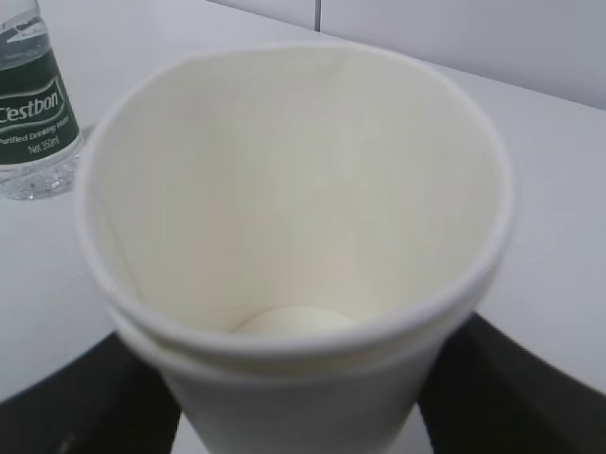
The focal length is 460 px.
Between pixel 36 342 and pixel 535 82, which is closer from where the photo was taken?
pixel 36 342

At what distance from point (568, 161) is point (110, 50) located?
42.3cm

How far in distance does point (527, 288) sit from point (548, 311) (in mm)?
15

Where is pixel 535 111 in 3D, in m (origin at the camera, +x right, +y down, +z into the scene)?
(0.189, -0.081, 0.384)

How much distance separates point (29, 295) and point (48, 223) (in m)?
0.053

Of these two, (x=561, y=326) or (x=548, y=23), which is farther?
(x=548, y=23)

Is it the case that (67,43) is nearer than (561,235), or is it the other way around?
(561,235)

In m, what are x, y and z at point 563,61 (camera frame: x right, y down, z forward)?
(0.218, -0.126, 0.395)

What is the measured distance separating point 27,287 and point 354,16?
1.335 ft

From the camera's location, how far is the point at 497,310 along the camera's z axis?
0.741ft

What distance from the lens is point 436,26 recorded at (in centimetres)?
45.0

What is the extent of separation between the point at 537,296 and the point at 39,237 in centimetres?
26.6

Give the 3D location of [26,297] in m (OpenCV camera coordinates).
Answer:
(-0.136, 0.043, 0.229)

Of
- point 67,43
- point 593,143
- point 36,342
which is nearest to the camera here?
point 36,342

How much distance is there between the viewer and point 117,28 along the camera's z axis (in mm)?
515

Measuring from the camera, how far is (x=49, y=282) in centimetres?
23.6

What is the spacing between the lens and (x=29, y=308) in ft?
0.732

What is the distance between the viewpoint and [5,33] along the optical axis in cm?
23.0

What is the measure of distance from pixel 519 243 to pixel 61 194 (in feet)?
0.897

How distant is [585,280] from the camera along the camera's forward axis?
242mm

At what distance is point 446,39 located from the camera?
0.451 metres

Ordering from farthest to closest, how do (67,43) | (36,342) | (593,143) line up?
(67,43)
(593,143)
(36,342)

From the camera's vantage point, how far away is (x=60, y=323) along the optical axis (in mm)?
217
